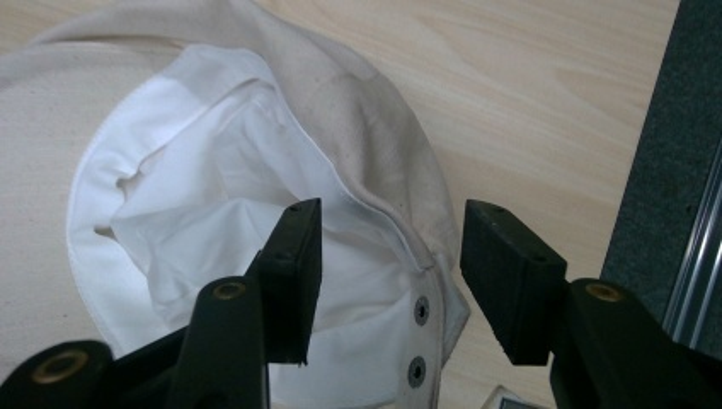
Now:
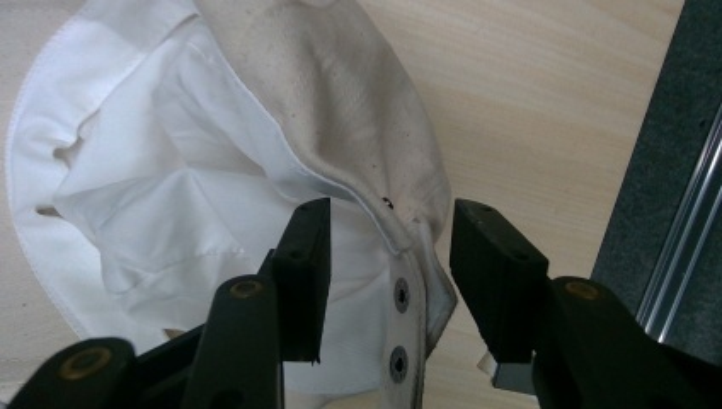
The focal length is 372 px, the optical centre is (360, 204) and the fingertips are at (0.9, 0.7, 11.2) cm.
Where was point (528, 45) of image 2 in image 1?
[525, 123]
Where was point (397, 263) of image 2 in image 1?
[419, 282]
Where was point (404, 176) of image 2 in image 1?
[423, 217]
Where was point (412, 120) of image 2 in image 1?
[430, 174]
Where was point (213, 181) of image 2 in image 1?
[262, 211]
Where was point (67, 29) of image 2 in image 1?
[148, 84]
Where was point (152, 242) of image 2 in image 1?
[203, 259]
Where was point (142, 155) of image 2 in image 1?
[193, 189]
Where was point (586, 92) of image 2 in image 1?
[574, 164]
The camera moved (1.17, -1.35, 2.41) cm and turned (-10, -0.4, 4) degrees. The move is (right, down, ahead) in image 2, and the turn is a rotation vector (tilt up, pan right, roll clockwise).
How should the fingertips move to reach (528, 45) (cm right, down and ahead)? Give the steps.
Same point in image 1: (525, 123)
Lens distortion: small
Without the rotation = (525, 123) rotated by (10, 0.4, -4) degrees = (529, 39)
Shift in y = 39 − 45 = -6 px, too small to triangulate
Estimated depth ≈ 17.7 cm
Right of the camera = (x − centre x) × depth / focal length = (528 − 360) × 17.7 / 372 = 8.0 cm
Down from the camera = (y − centre y) × depth / focal length = (45 − 204) × 17.7 / 372 = -7.6 cm
Offset = (right, down, depth) − fingertips = (8.0, -7.6, 17.7) − (0.9, 0.7, 11.2) = (7.1, -8.3, 6.5) cm
Between the fingers? no
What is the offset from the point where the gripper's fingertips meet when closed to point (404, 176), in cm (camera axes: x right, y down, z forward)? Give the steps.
Same point in image 1: (423, 217)
Lens distortion: small
Without the rotation = (423, 217) rotated by (10, 0.4, -4) degrees = (425, 147)
Shift in y = 147 − 176 = -29 px
Pixels from centre = 147 − 204 = -57 px
Depth = (focal length × move down − pixels from centre × move ahead) / shift = (372 × (-1.35) − (-57) × 2.41) / (-29) = (-502.2 − (-137.37)) / (-29) = -364.83 / (-29) = 12.6 cm
Right of the camera = (x − centre x) × depth / focal length = (404 − 360) × 12.6 / 372 = 1.5 cm
Down from the camera = (y − centre y) × depth / focal length = (176 − 204) × 12.6 / 372 = -0.9 cm
Offset = (right, down, depth) − fingertips = (1.5, -0.9, 12.6) − (0.9, 0.7, 11.2) = (0.6, -1.6, 1.4) cm
Between the fingers? no
